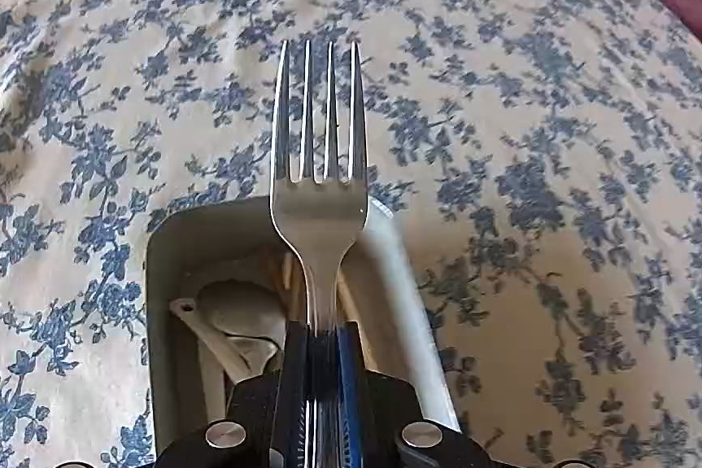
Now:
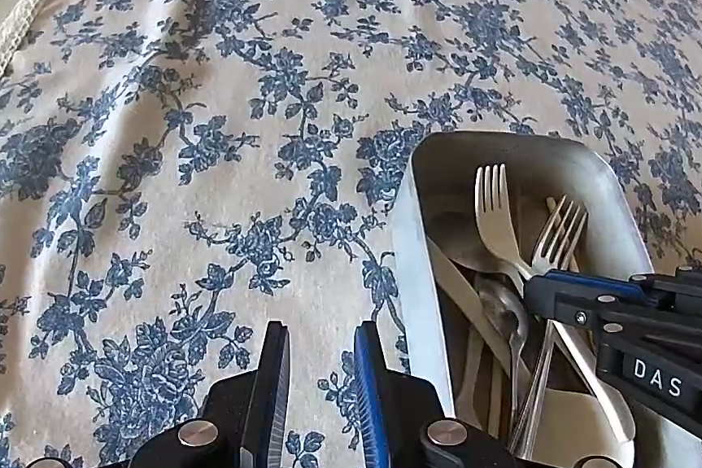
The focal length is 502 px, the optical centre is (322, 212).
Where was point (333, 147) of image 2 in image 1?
[127, 224]
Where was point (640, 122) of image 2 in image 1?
[491, 133]
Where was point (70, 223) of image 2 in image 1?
out of view
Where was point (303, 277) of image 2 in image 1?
[89, 358]
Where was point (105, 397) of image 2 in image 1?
out of view
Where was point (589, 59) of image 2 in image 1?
[435, 71]
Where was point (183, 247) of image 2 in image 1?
out of view
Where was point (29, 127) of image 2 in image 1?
out of view
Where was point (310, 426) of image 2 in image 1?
out of view
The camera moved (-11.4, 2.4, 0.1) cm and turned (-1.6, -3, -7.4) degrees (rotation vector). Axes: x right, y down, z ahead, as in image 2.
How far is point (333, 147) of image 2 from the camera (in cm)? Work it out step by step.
In image 1: (127, 224)
Lens distortion: too large to triangulate
Estimated depth: about 30.6 cm
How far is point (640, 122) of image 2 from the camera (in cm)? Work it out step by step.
In image 1: (491, 133)
Lens distortion: too large to triangulate
Estimated depth: about 36.1 cm
